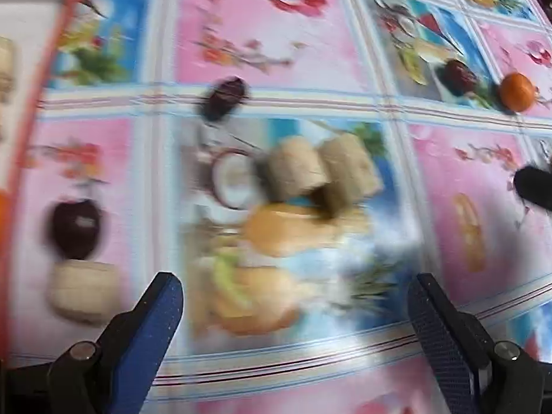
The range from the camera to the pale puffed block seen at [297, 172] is 7 in.
